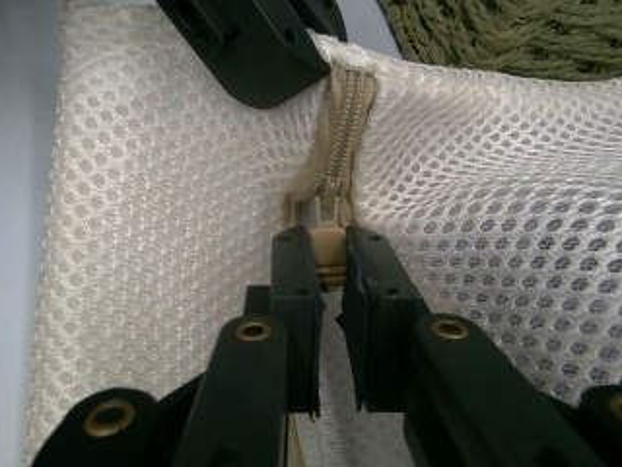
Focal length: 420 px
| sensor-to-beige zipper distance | 0.095 metres |
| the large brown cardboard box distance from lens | can't see any large brown cardboard box |
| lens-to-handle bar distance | not in frame |
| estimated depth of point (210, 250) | 0.101 metres |
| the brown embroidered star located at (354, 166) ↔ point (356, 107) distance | can't see any brown embroidered star |
